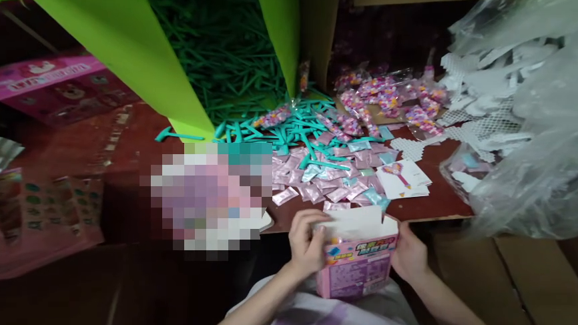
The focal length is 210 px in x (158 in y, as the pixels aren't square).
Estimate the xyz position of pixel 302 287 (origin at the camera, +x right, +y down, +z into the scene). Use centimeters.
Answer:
(2.8, 34.0, 41.3)

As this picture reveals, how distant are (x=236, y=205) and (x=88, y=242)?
246 millimetres

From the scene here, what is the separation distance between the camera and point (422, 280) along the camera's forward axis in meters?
0.281

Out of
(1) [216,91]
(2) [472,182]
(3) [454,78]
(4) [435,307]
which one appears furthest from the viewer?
(1) [216,91]

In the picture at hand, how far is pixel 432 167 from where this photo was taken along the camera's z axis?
1.533ft

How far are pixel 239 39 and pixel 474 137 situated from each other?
27.42 inches

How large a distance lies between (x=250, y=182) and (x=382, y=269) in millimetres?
337

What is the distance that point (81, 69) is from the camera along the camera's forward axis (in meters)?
0.552

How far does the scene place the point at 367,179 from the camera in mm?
454

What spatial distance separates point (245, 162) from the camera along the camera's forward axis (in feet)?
1.614

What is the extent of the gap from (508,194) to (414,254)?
23.5cm

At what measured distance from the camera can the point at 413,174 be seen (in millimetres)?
441

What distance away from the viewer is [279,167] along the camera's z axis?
0.491 m

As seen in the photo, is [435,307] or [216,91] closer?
[435,307]

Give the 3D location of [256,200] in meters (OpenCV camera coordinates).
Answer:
(-0.067, 0.108, 0.455)

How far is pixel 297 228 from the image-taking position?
11.81 inches

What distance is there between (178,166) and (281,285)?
1.223 feet

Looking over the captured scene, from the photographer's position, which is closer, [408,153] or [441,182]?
[441,182]

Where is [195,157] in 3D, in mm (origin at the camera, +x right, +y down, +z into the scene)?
(-209, -14, 510)

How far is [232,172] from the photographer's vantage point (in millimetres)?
485

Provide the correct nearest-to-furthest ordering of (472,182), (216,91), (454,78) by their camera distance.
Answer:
(472,182), (454,78), (216,91)

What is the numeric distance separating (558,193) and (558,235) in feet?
0.375

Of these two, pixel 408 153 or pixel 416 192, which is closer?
pixel 416 192
